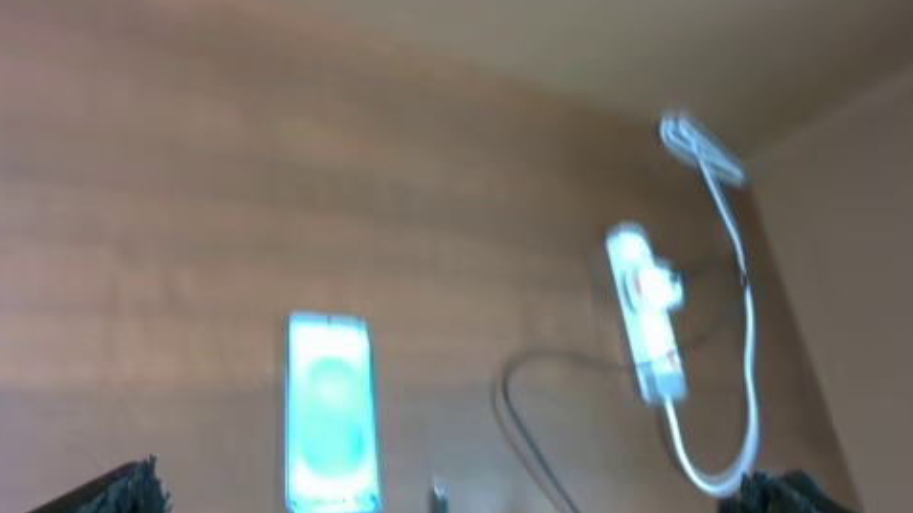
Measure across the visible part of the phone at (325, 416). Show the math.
Physical size ≈ 7.1 cm
Endpoints: (286, 416), (376, 416)
Size in pixels = 376 − 286 = 90 px
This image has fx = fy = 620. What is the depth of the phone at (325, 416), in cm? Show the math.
Depth = focal length × physical size ÷ size in pixels = 620 × 7.1 ÷ 90 = 48.9 cm
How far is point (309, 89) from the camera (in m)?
0.58
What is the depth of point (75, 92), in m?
0.46
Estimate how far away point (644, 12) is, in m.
0.72
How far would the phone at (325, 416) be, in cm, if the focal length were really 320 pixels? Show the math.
Depth = focal length × physical size ÷ size in pixels = 320 × 7.1 ÷ 90 = 25.2 cm
